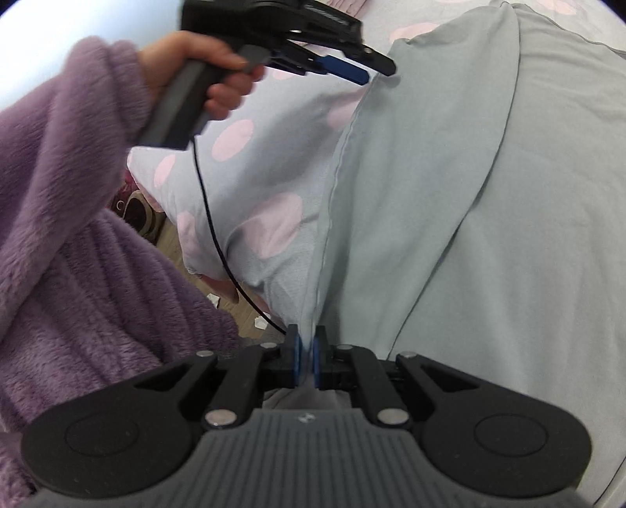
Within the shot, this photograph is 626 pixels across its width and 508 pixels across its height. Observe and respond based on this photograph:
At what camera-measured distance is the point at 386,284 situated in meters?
0.193

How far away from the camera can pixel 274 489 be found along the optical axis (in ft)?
0.126

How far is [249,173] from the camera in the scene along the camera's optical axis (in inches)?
12.45

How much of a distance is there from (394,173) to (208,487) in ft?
0.737

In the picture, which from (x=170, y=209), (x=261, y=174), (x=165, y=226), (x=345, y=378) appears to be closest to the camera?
(x=345, y=378)

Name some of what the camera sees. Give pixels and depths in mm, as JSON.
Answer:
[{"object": "grey-green shirt", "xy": [489, 195], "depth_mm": 171}]

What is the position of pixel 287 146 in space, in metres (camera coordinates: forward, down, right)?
(0.298, -0.127, -0.022)

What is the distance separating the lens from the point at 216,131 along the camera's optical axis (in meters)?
0.402

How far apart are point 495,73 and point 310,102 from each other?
0.211 meters

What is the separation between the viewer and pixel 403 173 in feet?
0.695

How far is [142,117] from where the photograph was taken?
0.568ft

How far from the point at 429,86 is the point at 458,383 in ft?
0.890

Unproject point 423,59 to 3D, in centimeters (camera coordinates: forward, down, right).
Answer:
(24.4, -22.2, 12.5)

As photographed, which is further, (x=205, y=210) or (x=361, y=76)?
(x=205, y=210)

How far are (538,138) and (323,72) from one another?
211 mm

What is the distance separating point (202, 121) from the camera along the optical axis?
201 millimetres

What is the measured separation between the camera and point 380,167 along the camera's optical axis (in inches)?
8.63

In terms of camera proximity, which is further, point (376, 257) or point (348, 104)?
point (348, 104)
